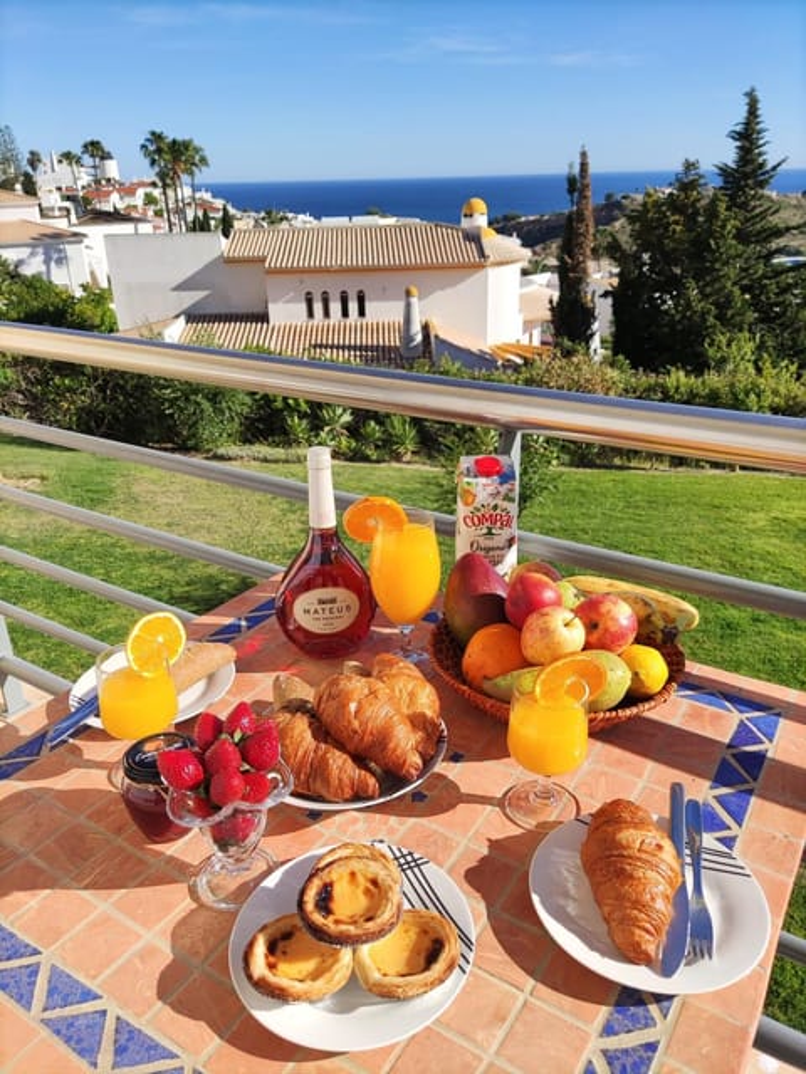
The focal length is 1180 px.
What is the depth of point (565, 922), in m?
1.008
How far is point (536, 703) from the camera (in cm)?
115.0
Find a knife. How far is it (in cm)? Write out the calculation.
Pixel: (680, 893)
Endpoints: (670, 975), (680, 784)
Size in pixels = sqrt((680 - 670)^2 + (975 - 784)^2) = 191 px
True size: about 15.9 cm
Distance from the camera = focal length * true size / size in pixels = 1180 * 15.9 / 191 = 98.2 cm
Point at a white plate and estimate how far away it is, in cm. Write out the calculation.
Pixel: (351, 1001)
Endpoints: (239, 994), (472, 930)
Size in pixels = sqrt((472 - 239)^2 + (994 - 930)^2) = 242 px
True size: about 19.2 cm
Distance from the camera = focal length * true size / size in pixels = 1180 * 19.2 / 242 = 93.6 cm
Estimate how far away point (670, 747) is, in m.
1.262
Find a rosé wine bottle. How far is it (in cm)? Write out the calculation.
Pixel: (324, 578)
Endpoints: (318, 447), (328, 656)
Size in pixels = sqrt((328 - 318)^2 + (656 - 447)^2) = 209 px
True size: about 25.5 cm
Distance from the camera = focal length * true size / size in pixels = 1180 * 25.5 / 209 = 144.0 cm
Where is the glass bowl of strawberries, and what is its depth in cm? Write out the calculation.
Pixel: (227, 799)
Endpoints: (225, 908), (239, 702)
Size in pixels = sqrt((239 - 225)^2 + (908 - 702)^2) = 206 px
True size: about 18.5 cm
Distance from the camera = focal length * true size / size in pixels = 1180 * 18.5 / 206 = 106.0 cm
